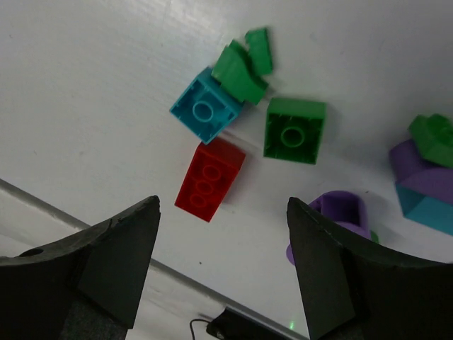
**How far should you strafe to line up with the teal brick at pixel <205, 113>? [centimetres]**
1.1 cm to the left

**Which direction and how far sideways to align the fingertips with the red brick at pixel <211, 180>? [centimetres]**
1.0 cm to the left

**If the hand keeps moving straight where it points, how far until the fingertips are level with the teal brick at pixel <205, 113>?
1. 2.6 cm 2. 5.2 cm**
2

